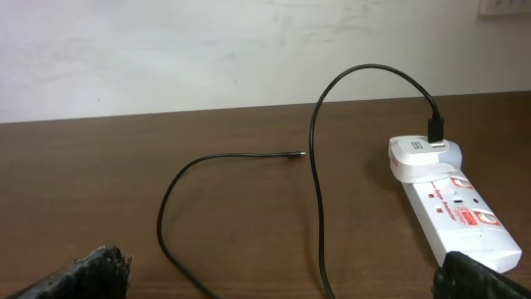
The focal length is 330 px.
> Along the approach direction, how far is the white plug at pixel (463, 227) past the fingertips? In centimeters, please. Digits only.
16.6
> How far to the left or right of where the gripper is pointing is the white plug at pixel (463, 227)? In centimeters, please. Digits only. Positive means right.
15.8
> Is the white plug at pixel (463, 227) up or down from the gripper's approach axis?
down
